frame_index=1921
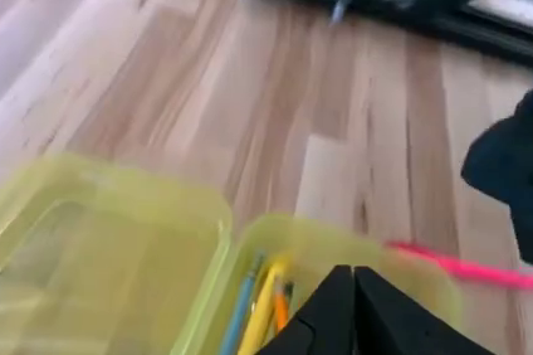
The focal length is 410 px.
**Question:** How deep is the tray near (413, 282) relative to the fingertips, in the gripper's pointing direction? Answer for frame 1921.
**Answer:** 163 mm.

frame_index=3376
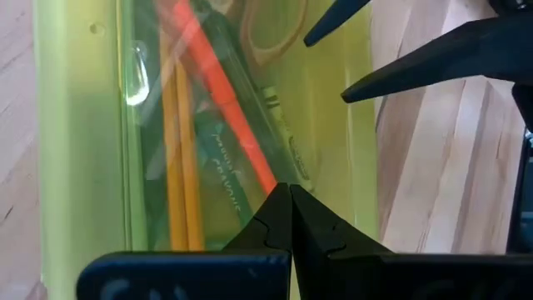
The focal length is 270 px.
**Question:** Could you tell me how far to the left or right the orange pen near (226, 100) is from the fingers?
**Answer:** 33 mm left.

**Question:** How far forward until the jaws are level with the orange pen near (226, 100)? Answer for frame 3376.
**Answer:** 50 mm.

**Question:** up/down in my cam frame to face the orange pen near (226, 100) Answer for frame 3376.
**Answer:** Up.

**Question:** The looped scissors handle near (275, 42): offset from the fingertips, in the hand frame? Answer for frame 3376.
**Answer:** 6 mm left, 62 mm up and 80 mm forward.

